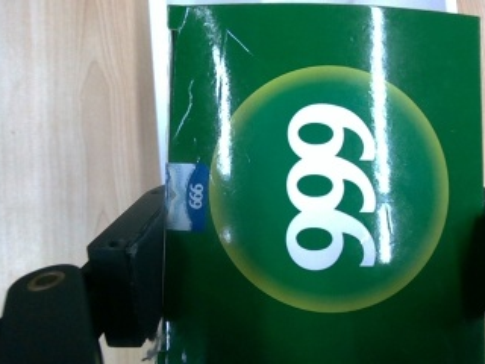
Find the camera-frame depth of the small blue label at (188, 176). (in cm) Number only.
7.6
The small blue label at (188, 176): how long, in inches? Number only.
0.6
